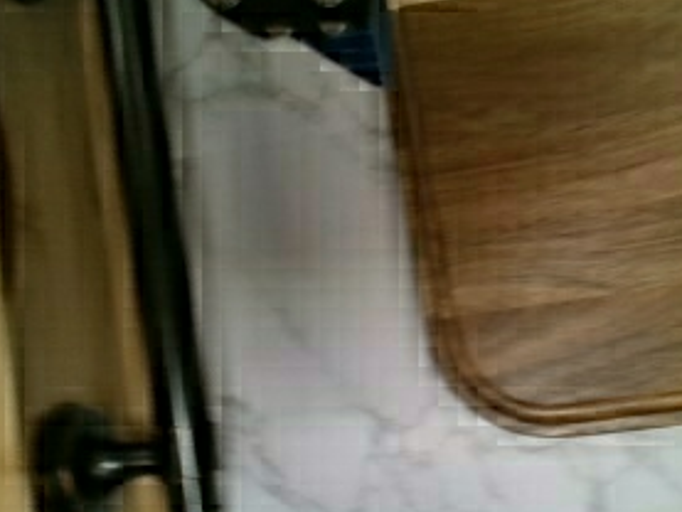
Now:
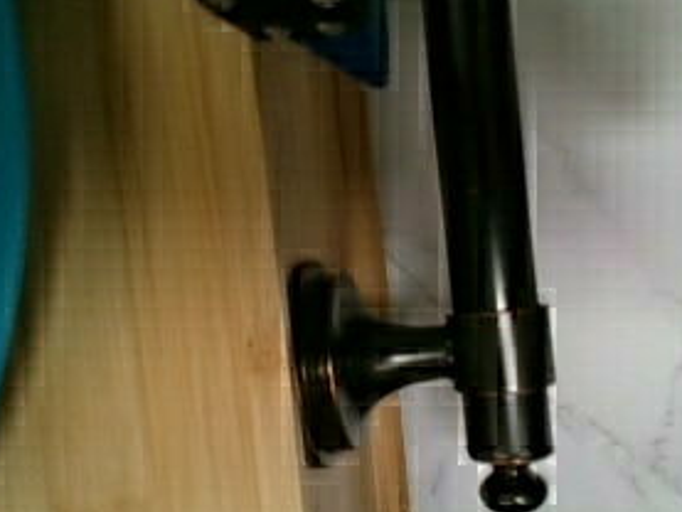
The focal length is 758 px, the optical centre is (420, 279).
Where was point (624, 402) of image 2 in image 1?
[331, 485]
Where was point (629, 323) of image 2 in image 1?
[331, 428]
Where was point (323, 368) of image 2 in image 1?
[58, 471]
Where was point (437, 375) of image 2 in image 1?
[148, 471]
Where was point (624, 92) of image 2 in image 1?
[318, 270]
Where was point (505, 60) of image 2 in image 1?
[181, 275]
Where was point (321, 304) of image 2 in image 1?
[62, 431]
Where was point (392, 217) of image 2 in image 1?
hidden
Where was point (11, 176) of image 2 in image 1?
out of view
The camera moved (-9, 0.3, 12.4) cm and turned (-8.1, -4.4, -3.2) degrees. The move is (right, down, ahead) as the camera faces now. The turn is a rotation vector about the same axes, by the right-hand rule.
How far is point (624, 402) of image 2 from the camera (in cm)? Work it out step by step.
Same point in image 1: (331, 485)
Lens distortion: small
Corrected for the turn = (331, 485) rotated by (8.1, 4.4, 3.2) degrees = (383, 369)
Shift in x = 383 - 624 = -241 px
Pixels from centre = 383 - 420 = -37 px
Depth = (focal length × move right - pixels from centre × move ahead) / shift = (758 × (-9) - (-37) × 12.4) / (-241) = (-6822 - (-458.8)) / (-241) = -6363.2 / (-241) = 26.4 cm
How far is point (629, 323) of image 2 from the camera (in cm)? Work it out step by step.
Same point in image 1: (331, 428)
Lens distortion: small
Corrected for the turn = (331, 428) rotated by (8.1, 4.4, 3.2) degrees = (386, 315)
Shift in x = 386 - 629 = -243 px
Pixels from centre = 386 - 420 = -34 px
Depth = (focal length × move right - pixels from centre × move ahead) / shift = (758 × (-9) - (-34) × 12.4) / (-243) = (-6822 - (-421.6)) / (-243) = -6400.4 / (-243) = 26.3 cm
